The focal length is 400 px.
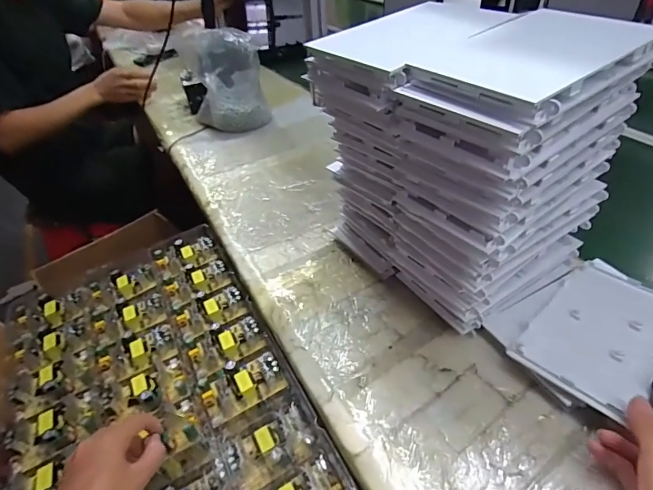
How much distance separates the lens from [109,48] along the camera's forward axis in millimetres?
1552

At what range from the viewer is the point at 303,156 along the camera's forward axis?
2.705 feet

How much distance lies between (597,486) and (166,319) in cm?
56.0

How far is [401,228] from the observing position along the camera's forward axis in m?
0.476

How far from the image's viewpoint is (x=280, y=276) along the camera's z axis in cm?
59.9

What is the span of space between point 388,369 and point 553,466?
17.9cm

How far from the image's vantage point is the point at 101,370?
559mm

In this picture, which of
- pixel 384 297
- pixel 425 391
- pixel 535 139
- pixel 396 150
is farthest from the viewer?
pixel 384 297

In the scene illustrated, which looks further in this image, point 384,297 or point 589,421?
point 384,297

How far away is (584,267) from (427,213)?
263 mm

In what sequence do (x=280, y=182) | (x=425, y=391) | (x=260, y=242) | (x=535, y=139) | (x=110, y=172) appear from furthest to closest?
1. (x=110, y=172)
2. (x=280, y=182)
3. (x=260, y=242)
4. (x=425, y=391)
5. (x=535, y=139)

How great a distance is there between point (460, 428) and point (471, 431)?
1.0 cm

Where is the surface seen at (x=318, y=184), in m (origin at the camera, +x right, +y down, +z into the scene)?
(-0.015, -0.118, 0.786)

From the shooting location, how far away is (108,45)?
5.063ft

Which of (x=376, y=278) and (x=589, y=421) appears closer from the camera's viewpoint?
(x=589, y=421)

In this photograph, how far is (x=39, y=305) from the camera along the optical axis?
645 millimetres

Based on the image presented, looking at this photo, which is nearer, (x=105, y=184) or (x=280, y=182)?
(x=280, y=182)

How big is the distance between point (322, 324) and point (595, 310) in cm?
32.5

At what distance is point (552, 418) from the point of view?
0.413 m

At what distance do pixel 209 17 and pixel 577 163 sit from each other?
1.047 metres

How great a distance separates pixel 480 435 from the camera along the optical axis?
40.4 centimetres

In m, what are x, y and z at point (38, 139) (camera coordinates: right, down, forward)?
(-0.805, -0.295, 1.123)

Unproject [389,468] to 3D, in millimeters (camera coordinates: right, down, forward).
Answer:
(61, 216, 389)
